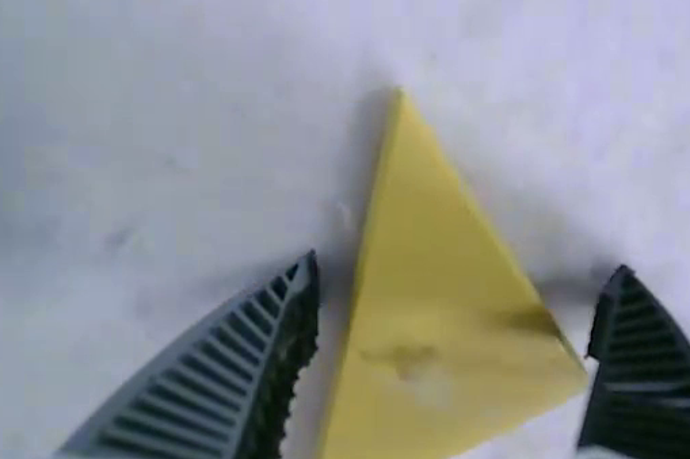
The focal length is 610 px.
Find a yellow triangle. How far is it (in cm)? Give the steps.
Position in the image: (456, 354)
Endpoints: (355, 292), (562, 336)
Size in the image = sqrt((562 - 355)**2 + (336 - 292)**2) = 212 px
Actual size ~ 4.0 cm
Distance = focal length * actual size / size in the image = 610 * 4.0 / 212 = 11.5 cm
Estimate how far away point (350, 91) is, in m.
0.106
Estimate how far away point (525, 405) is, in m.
0.122
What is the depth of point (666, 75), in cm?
10.5
